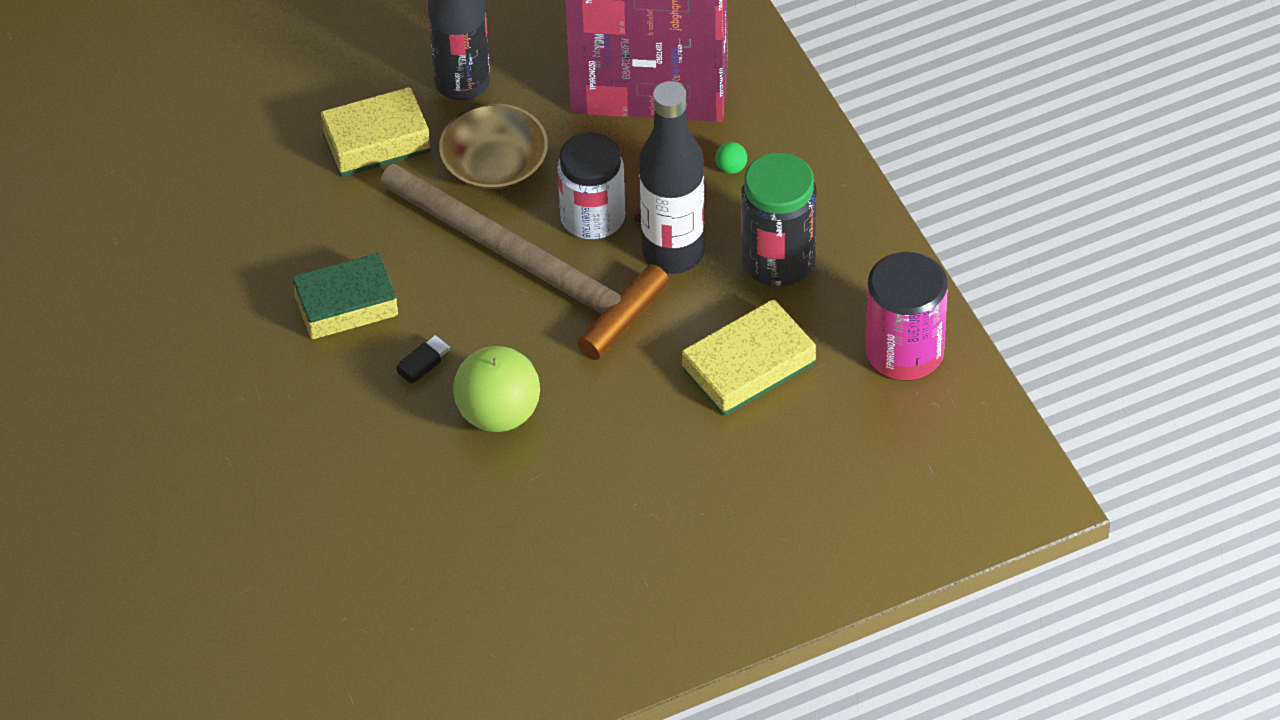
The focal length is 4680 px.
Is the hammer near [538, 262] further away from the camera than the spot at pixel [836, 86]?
No.

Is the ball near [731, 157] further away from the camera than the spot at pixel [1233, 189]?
No.

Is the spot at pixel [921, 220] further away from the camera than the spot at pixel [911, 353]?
Yes.

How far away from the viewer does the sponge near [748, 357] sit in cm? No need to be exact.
438

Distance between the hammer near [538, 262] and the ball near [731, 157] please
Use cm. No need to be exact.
22

